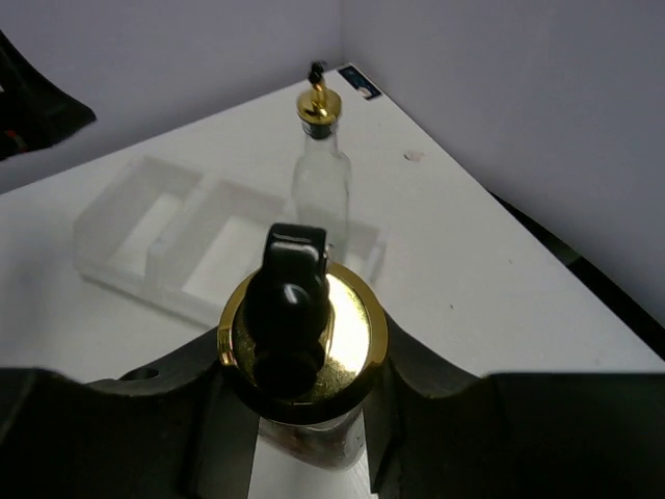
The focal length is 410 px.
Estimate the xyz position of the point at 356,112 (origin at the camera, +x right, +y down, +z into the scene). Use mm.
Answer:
(42, -250, 712)

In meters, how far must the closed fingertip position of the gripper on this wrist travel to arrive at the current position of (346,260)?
0.354

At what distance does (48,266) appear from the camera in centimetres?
55.2

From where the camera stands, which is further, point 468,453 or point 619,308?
point 619,308

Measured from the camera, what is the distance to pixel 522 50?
479 mm

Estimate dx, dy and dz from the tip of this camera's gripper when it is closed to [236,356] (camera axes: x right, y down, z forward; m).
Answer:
(-0.015, 0.006, -0.058)

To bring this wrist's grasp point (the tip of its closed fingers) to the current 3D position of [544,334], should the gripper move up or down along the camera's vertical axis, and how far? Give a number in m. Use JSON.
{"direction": "down", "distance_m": 0.078}

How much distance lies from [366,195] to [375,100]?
226 mm

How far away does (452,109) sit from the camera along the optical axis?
62.6cm

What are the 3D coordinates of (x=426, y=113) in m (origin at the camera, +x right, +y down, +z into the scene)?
(0.156, -0.237, 0.677)

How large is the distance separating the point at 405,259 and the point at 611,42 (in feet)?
1.036

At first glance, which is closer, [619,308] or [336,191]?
[336,191]

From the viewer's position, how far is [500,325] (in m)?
0.495

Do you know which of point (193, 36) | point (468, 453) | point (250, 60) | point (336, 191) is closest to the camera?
point (468, 453)

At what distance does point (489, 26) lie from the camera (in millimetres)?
501

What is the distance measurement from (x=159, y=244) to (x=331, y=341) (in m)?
0.433

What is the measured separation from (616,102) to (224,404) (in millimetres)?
492

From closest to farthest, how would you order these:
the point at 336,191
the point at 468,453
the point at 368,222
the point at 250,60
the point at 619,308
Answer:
1. the point at 468,453
2. the point at 336,191
3. the point at 368,222
4. the point at 619,308
5. the point at 250,60

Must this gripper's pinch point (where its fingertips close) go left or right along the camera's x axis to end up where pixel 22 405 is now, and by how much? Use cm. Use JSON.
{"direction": "left", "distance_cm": 1.9}

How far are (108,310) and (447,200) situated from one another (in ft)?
1.601

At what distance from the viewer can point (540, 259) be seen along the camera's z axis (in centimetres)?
54.4

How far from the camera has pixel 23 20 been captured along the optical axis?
51.8cm

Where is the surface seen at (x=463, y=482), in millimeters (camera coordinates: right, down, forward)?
(14, 24, 42)

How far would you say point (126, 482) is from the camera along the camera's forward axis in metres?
0.049

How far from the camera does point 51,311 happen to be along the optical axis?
515 mm

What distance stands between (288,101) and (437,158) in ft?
0.949
